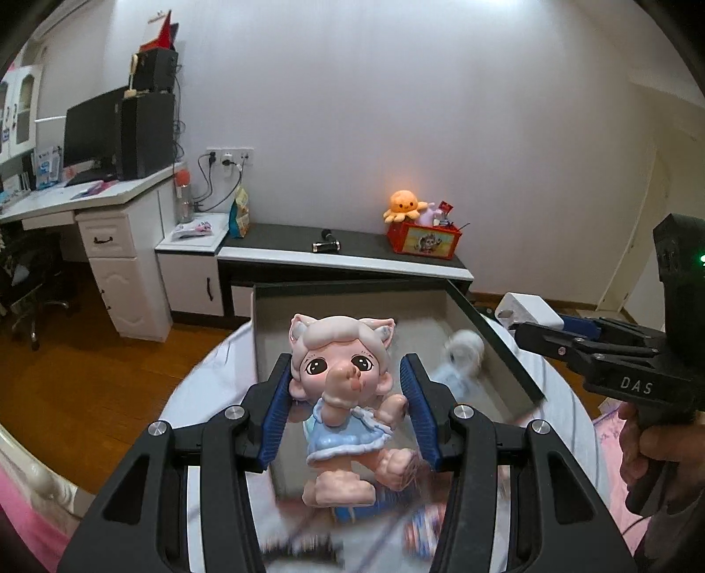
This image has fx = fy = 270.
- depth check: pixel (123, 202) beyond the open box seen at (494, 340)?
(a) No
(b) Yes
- (b)
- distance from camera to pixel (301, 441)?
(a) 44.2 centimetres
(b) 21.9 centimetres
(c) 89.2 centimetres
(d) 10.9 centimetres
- (b)
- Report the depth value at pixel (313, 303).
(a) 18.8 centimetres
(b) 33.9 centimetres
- (b)
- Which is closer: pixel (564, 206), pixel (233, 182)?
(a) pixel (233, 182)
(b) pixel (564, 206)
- (a)
